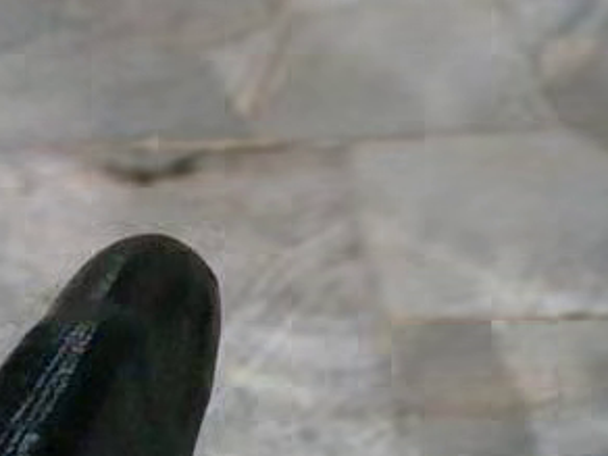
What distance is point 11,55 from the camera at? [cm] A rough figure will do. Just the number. 82
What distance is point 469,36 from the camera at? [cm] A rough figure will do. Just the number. 72
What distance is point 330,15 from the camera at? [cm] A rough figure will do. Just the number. 76
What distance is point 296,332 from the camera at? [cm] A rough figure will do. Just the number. 71
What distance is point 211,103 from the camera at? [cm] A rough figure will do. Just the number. 77
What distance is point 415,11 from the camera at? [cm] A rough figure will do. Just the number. 74
